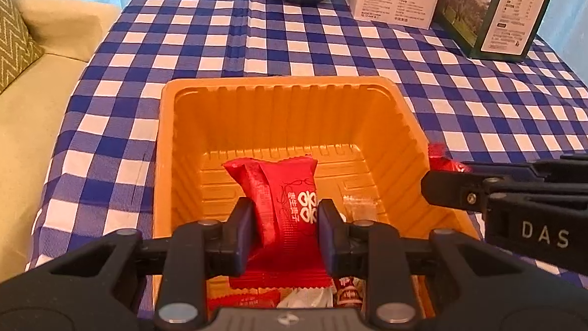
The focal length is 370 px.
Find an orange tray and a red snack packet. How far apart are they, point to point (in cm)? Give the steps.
Orange tray: at (362, 132), depth ≈ 36.2 cm
Red snack packet: at (285, 258), depth ≈ 14.1 cm
Offset in the image plane ≈ 8.5 cm
Depth offset = 36.2 − 14.1 = 22.1 cm
Distance = √(offset in the image plane² + depth offset²) = √(8.5² + 22.1²) = 23.7 cm
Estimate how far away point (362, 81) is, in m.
0.344
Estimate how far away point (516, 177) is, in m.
0.170
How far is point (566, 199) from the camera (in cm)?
10.2
